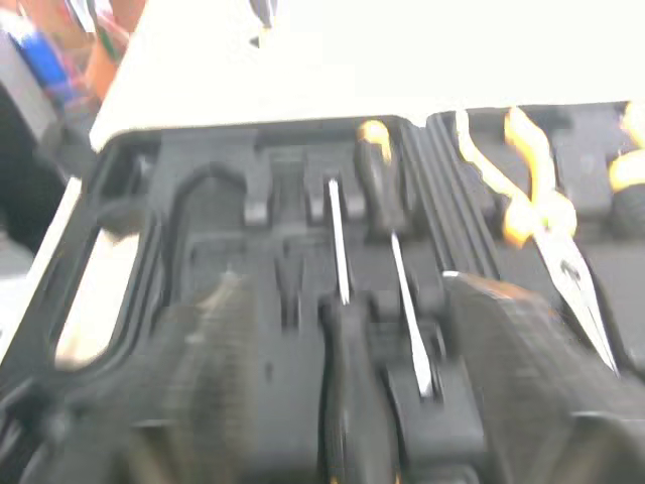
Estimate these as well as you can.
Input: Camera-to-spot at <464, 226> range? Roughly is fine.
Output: 192 mm.
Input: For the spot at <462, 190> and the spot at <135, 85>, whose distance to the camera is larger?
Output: The spot at <135, 85>.
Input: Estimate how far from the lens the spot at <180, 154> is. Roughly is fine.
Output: 238 mm.
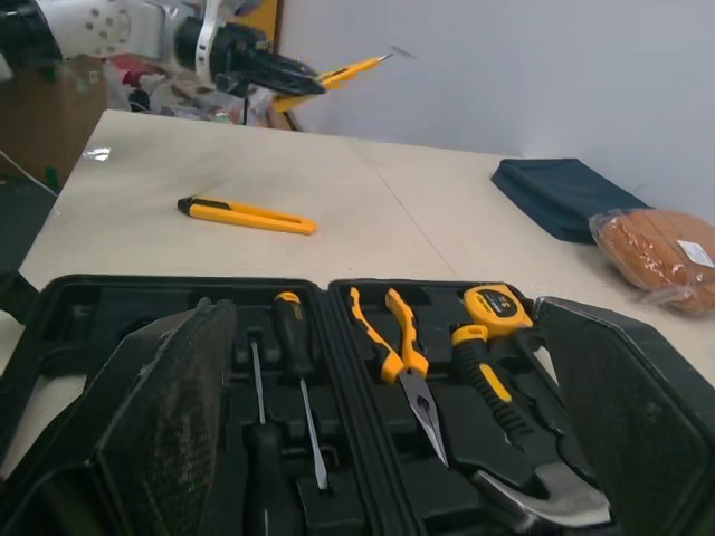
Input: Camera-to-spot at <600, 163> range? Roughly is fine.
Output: 747 mm.
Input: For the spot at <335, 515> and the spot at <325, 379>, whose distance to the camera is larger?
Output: The spot at <325, 379>.
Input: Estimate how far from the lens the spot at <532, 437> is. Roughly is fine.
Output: 271 mm.
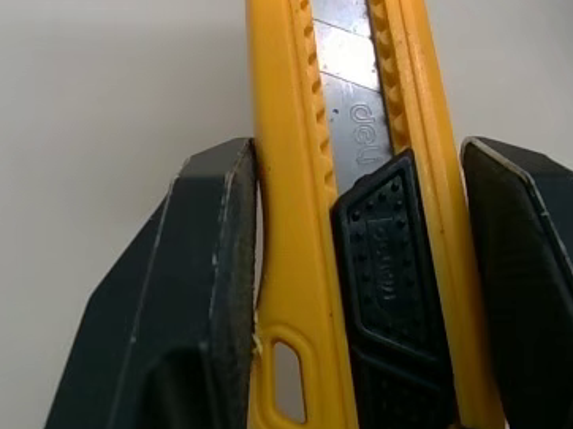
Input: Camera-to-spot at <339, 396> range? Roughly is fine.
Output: 81 mm.
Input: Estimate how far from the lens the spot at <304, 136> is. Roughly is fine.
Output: 95 mm.
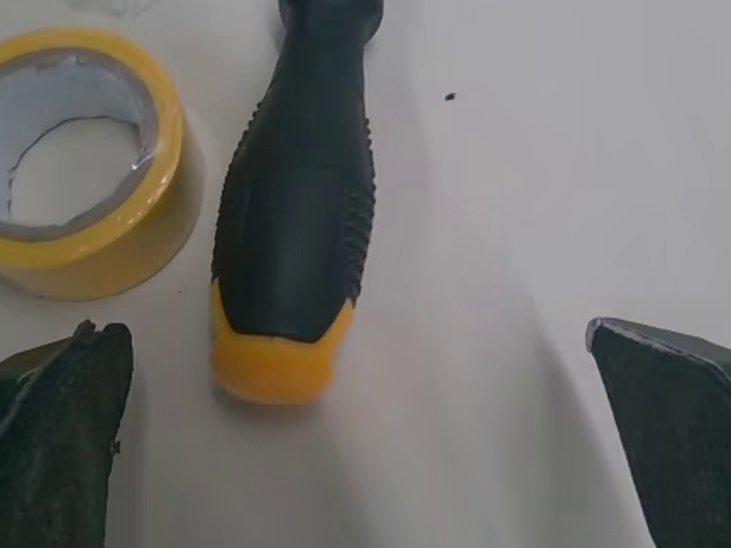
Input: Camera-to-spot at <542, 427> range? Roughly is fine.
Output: 109 mm.
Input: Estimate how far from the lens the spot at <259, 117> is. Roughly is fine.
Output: 106 mm.
